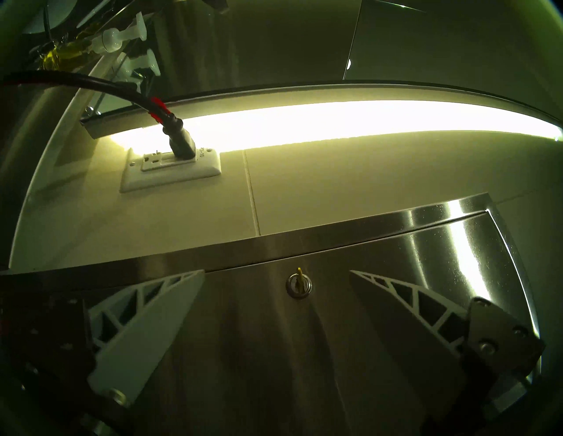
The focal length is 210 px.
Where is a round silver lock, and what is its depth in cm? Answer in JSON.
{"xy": [298, 285], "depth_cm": 18.2}
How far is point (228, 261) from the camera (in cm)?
19.3
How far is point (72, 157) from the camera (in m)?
0.260
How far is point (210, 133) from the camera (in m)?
0.276
